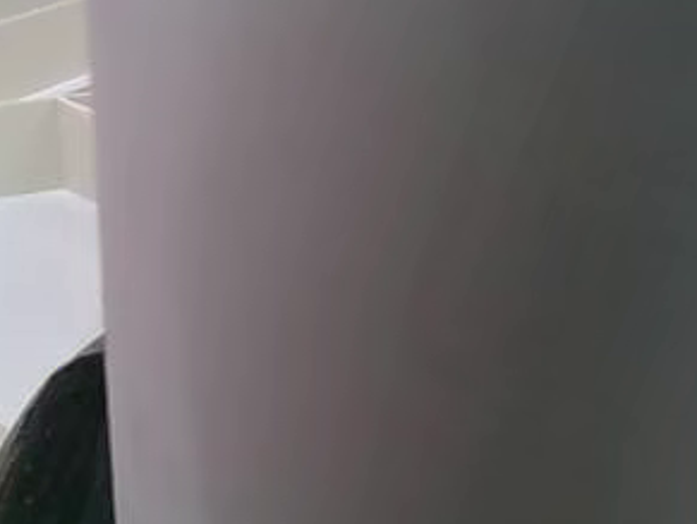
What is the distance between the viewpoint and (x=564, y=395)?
5.2cm

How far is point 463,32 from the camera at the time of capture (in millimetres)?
46

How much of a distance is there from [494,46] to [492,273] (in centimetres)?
1.1

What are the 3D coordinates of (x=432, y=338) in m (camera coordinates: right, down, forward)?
(0.004, 0.004, 0.051)

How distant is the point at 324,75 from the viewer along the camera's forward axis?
0.048 meters

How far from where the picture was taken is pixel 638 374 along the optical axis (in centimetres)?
5.2

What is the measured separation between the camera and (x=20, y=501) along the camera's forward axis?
0.206ft

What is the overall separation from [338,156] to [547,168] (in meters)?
0.010

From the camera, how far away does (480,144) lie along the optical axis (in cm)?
4.7

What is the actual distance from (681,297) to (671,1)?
0.58 inches

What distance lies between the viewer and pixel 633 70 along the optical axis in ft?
0.150

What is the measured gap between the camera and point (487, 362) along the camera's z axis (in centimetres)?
5.1

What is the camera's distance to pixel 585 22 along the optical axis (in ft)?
0.148

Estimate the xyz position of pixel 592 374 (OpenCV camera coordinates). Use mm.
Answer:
(13, 6, 51)

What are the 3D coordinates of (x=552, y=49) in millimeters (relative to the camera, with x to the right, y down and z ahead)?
(9, -10, 46)
